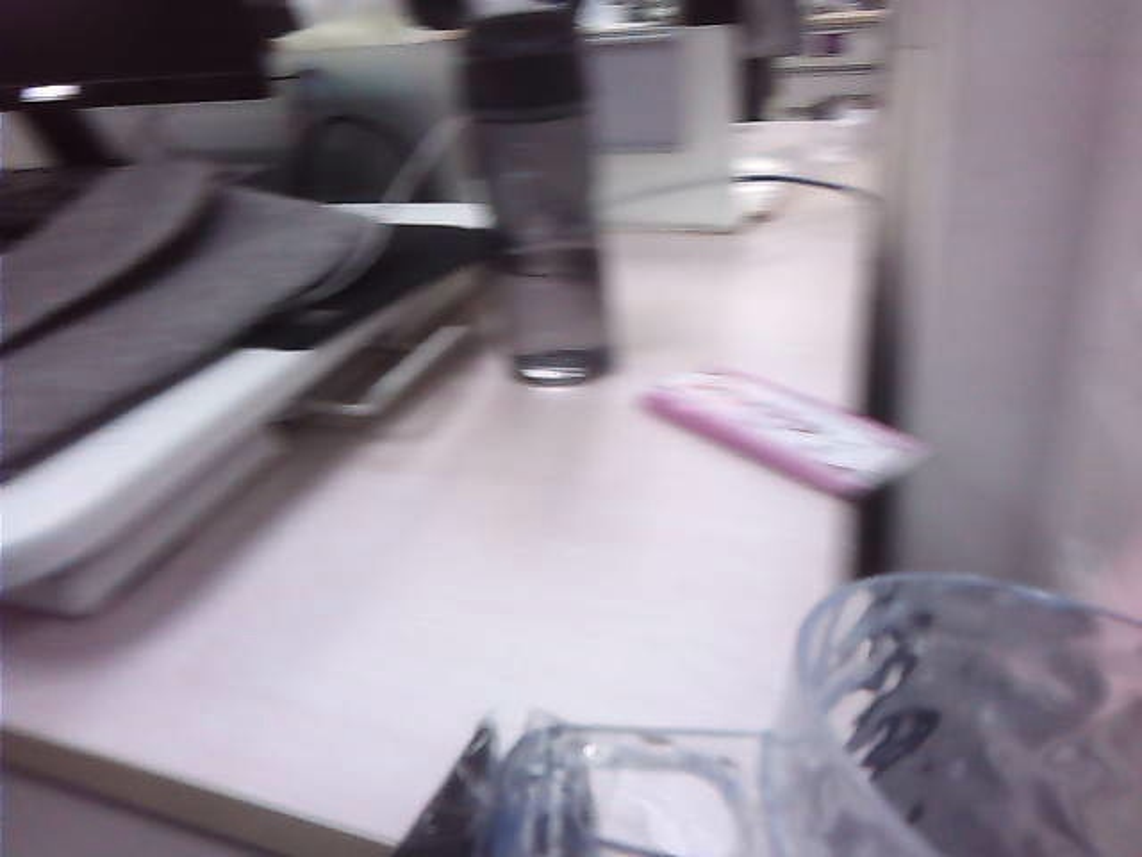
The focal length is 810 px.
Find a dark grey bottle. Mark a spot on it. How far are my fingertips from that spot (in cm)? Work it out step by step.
Where the fingertips would meet: pixel (506, 755), depth: about 9.5 cm
Dark grey bottle: pixel (521, 58), depth: about 38.7 cm
Ahead = object depth - fingertip depth = 38.7 - 9.5 = 29.2 cm
Right of the fingertips: about -2.1 cm
Down from the fingertips: about -21.5 cm
Total distance = sqrt(ahead^2 + right^2 + down^2) = sqrt(29.2^2 + (-2.1)^2 + (-21.5)^2) = 36.3 cm
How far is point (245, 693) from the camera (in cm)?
28.9
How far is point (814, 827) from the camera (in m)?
0.107
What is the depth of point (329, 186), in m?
0.743
